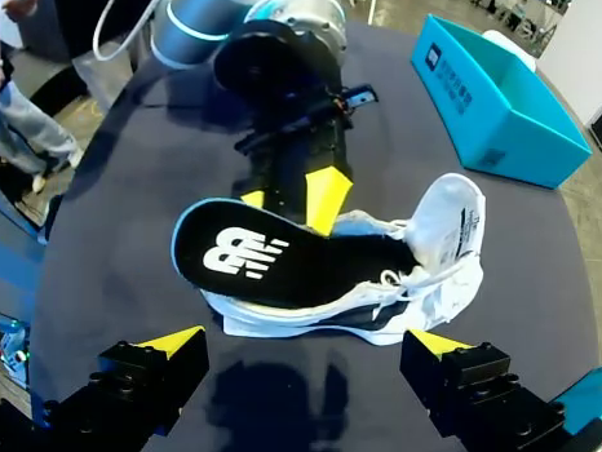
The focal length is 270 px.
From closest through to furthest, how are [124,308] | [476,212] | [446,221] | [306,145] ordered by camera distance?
[476,212], [446,221], [306,145], [124,308]

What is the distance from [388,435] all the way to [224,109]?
498mm

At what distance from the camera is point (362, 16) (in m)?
2.557

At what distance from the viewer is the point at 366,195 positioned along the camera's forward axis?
0.342 meters

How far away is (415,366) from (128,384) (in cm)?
10.1

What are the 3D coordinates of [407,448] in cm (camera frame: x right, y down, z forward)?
(11.4, 24.0, 20.3)

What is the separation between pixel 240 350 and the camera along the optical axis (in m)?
0.246

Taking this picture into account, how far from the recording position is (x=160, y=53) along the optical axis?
0.792 feet

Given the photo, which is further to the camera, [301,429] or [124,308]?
[124,308]

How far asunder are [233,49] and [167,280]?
0.780ft

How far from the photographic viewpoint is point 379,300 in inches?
7.53

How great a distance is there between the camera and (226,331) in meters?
0.250

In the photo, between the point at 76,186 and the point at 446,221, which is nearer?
the point at 446,221

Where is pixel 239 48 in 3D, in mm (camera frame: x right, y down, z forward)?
(-44, -125, 159)

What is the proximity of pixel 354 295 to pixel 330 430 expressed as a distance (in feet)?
0.527

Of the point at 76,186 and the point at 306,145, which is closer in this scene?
the point at 306,145

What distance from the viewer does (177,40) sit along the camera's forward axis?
0.226 m

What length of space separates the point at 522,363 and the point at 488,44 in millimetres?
713

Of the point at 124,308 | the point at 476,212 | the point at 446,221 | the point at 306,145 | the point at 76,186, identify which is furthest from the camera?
the point at 76,186

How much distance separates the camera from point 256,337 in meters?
0.254

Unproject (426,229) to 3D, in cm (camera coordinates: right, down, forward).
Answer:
(9.2, 0.2, 18.5)

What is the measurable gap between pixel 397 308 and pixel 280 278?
11.7 centimetres

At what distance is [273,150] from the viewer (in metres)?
0.221
